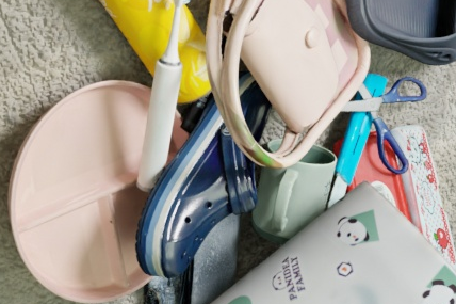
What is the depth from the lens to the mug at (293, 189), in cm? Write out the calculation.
Edges: (330, 150), (261, 235)
Physical size across the view ≈ 12.5 cm
Apparent size = √((330 − 261)² + (235 − 150)²) = 109 px
Focal length ≈ 980 px
Depth = focal length × physical size / apparent size = 980 × 12.5 / 109 = 112.4 cm
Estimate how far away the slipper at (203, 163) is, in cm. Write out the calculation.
Edges: (265, 96), (149, 275)
Physical size across the view ≈ 22.1 cm
Apparent size = √((265 − 149)² + (275 − 96)²) = 213 px
Depth = focal length × physical size / apparent size = 980 × 22.1 / 213 = 101.7 cm
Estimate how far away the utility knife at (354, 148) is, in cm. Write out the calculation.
Edges: (377, 74), (329, 206)
Physical size across the view ≈ 16.7 cm
Apparent size = √((377 − 329)² + (206 − 74)²) = 140 px
Depth = focal length × physical size / apparent size = 980 × 16.7 / 140 = 116.9 cm
